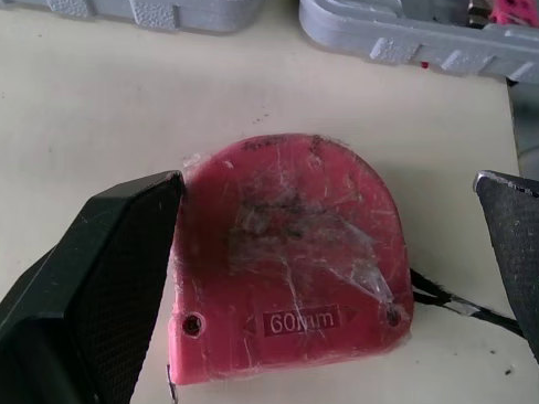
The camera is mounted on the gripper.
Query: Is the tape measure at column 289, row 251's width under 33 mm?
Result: No
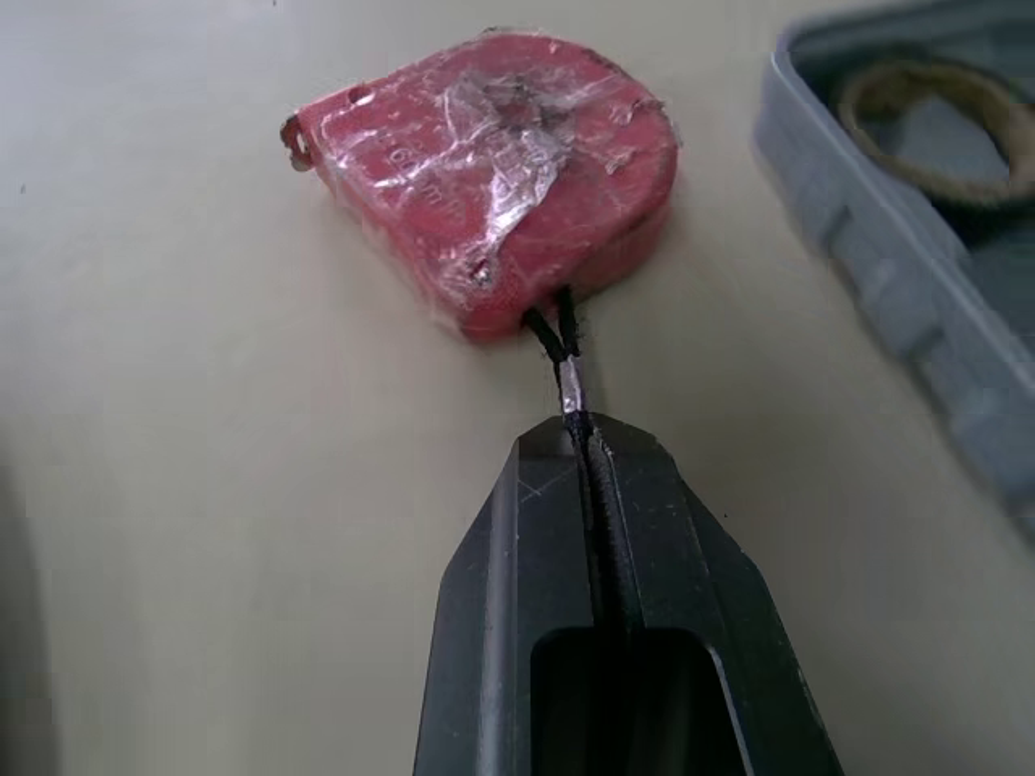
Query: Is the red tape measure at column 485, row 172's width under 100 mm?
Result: Yes
